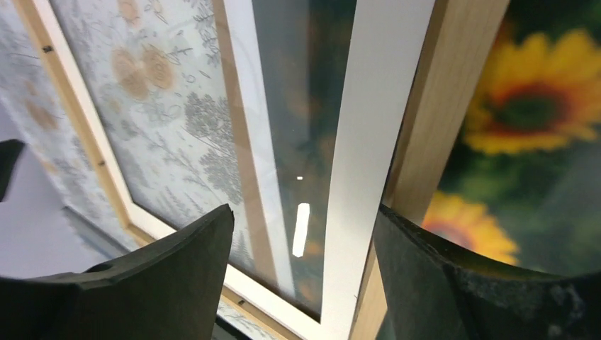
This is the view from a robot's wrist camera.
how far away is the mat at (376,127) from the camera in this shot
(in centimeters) 13.6 cm
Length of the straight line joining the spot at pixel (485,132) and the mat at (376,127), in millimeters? 42 mm
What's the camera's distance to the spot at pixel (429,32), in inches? 4.1 in
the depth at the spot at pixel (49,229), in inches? 25.0 in
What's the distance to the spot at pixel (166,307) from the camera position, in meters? 0.079 m
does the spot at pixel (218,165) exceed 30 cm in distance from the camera No
